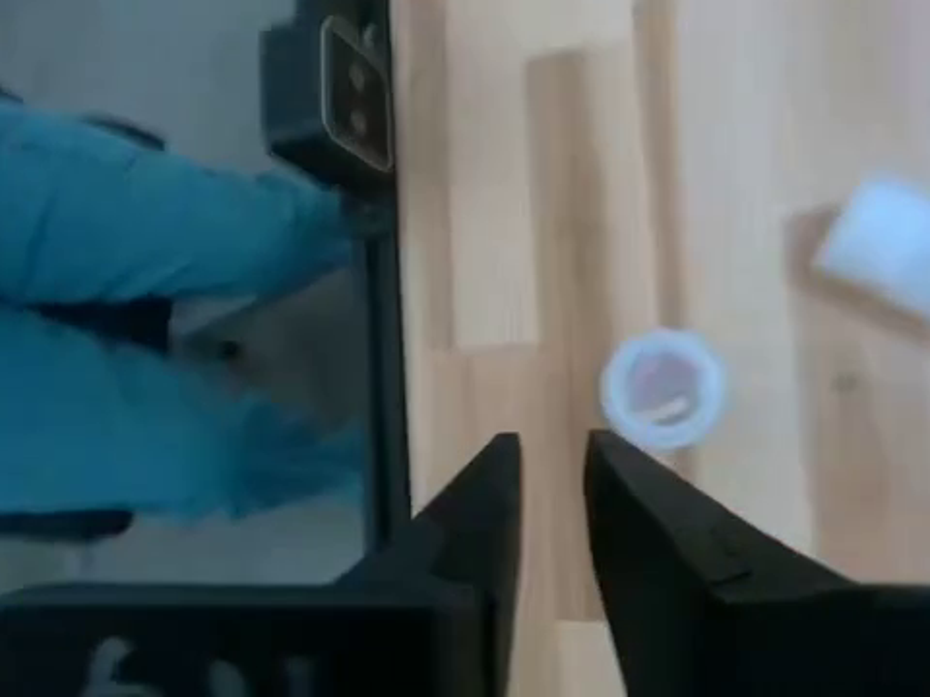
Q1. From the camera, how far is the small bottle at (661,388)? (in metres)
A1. 0.166 metres

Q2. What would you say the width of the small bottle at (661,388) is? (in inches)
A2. 1.3 inches

